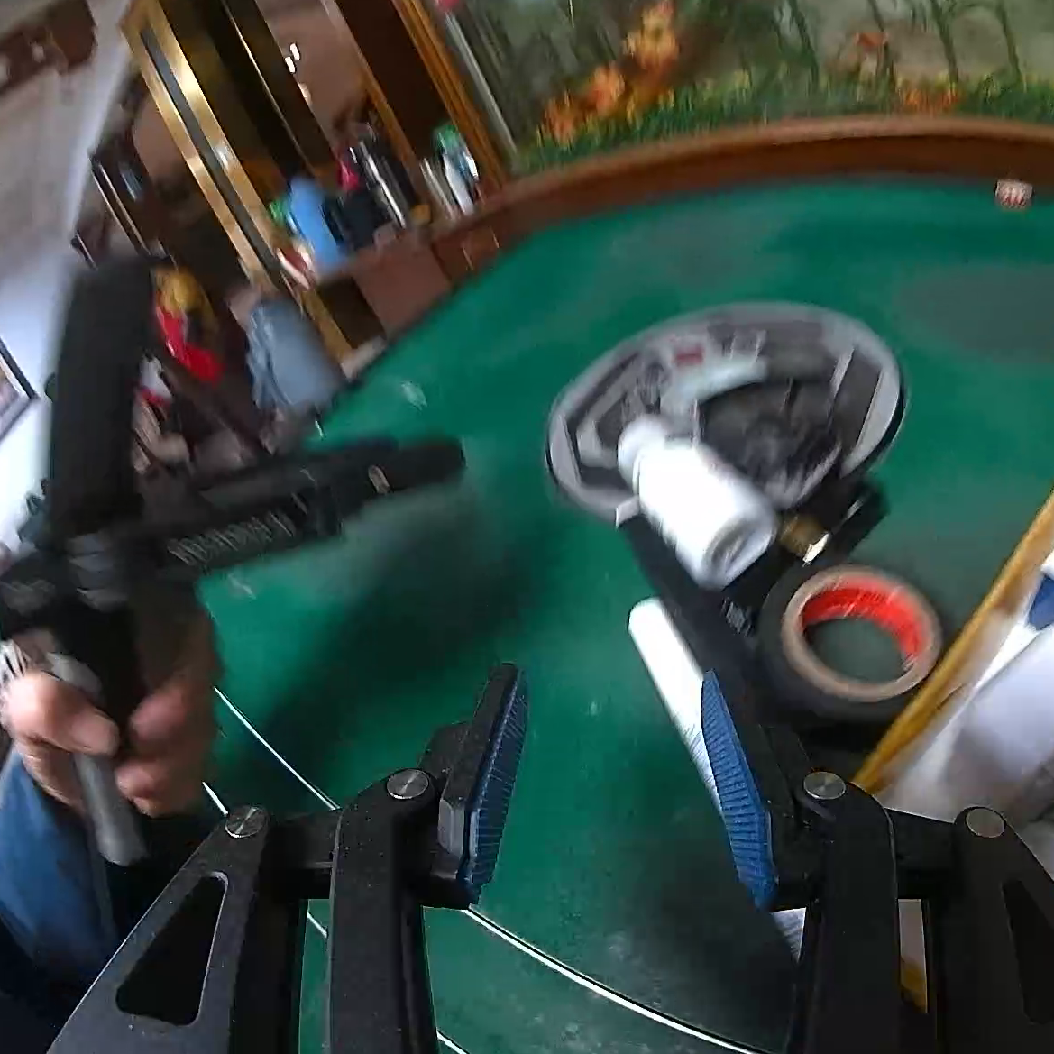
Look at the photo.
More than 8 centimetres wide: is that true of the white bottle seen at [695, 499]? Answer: no
